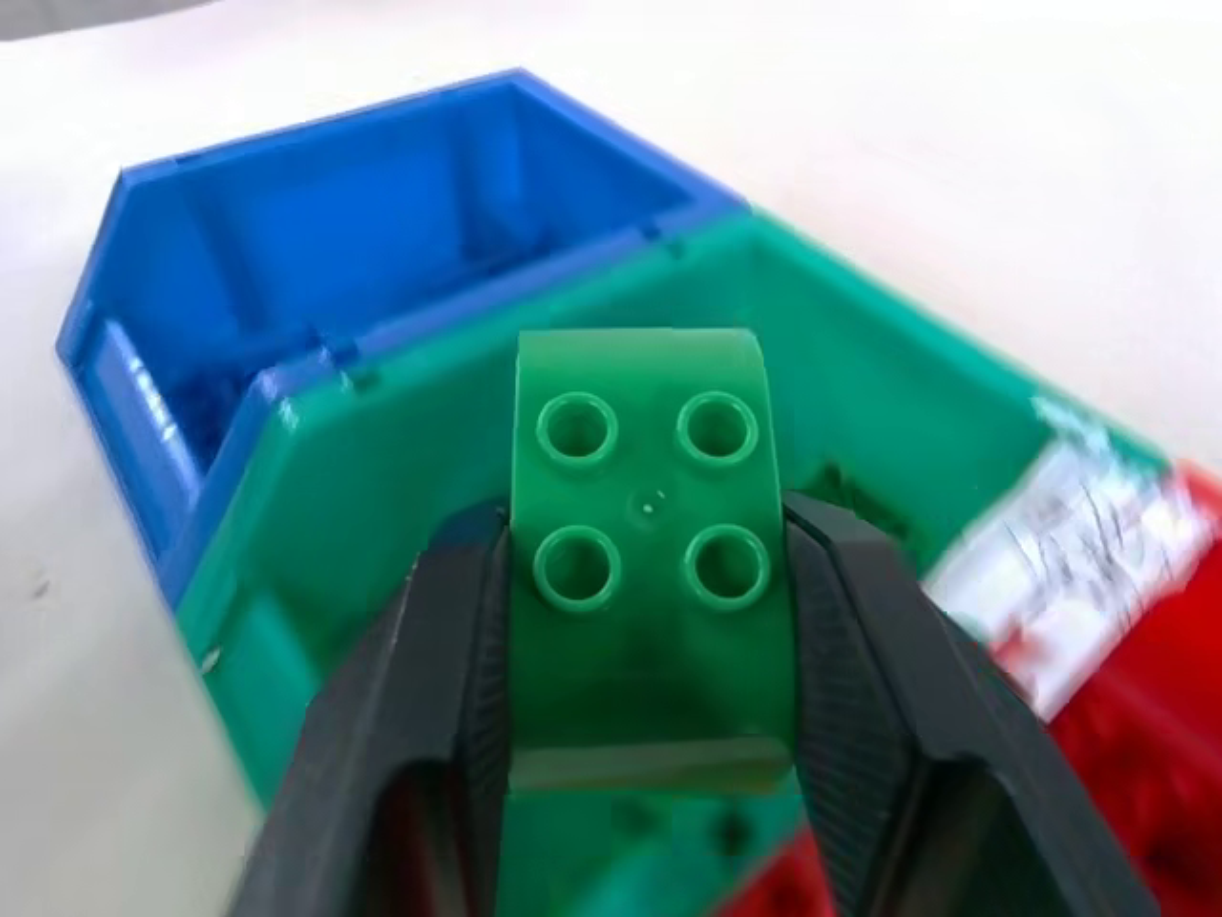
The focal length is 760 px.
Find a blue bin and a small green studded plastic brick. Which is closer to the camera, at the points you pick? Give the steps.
Blue bin: at (256, 266), depth ≈ 24.9 cm
Small green studded plastic brick: at (652, 621), depth ≈ 8.0 cm
Compare the depths: 8.0 < 24.9
Answer: small green studded plastic brick
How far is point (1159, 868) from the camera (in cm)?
14.0
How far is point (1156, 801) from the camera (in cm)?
14.5
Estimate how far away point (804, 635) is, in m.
0.08
